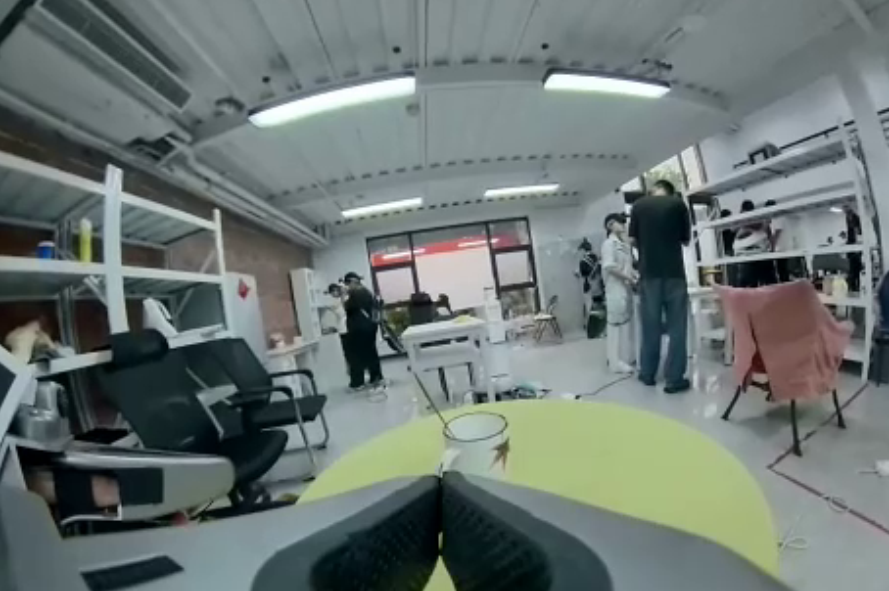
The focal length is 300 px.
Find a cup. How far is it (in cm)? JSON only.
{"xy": [476, 437], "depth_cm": 36.5}
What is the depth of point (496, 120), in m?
3.204
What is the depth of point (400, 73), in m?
1.825
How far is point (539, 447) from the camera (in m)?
0.509
